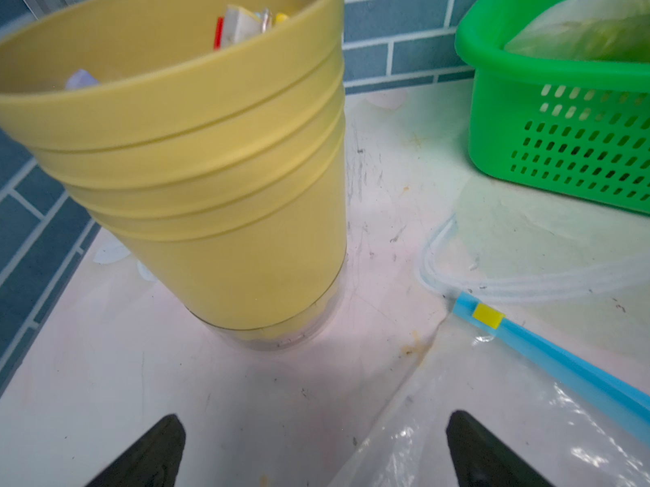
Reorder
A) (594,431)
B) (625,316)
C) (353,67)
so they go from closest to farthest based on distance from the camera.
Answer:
(594,431) → (625,316) → (353,67)

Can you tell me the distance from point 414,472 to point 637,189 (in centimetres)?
23.1

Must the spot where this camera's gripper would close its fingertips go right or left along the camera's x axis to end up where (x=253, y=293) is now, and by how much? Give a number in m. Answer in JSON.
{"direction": "left", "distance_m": 0.025}

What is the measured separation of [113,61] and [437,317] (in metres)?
0.21

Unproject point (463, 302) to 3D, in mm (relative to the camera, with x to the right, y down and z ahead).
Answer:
(89, 36, 177)

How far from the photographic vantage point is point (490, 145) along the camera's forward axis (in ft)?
0.76

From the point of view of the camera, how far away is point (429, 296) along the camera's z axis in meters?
0.19

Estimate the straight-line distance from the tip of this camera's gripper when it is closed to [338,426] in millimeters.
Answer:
70

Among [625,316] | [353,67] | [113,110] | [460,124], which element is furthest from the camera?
[353,67]

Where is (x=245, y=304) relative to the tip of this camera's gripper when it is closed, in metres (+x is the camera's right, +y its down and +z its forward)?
(-0.030, -0.032, 0.021)

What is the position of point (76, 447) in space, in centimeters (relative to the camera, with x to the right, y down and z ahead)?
(-15.3, 11.7, 15.4)

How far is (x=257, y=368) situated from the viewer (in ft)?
0.56

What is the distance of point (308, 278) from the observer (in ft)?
0.40

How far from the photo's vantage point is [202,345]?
0.18 metres

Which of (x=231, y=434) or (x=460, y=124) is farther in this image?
(x=460, y=124)

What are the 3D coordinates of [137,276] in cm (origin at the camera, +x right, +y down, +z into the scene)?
(-16.3, 2.7, 23.0)

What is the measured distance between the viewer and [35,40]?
0.322ft

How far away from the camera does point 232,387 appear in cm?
16.6

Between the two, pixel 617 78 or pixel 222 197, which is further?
pixel 617 78

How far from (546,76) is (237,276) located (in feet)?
0.66

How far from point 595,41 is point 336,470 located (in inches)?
11.87

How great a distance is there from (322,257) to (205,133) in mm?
72

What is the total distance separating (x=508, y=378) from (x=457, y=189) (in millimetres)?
151

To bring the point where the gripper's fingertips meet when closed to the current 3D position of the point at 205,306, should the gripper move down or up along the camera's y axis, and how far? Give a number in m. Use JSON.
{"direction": "up", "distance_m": 0.031}

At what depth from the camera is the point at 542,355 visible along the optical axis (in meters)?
0.15

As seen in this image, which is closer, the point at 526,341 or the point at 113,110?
the point at 113,110

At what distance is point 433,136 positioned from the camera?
0.986 ft
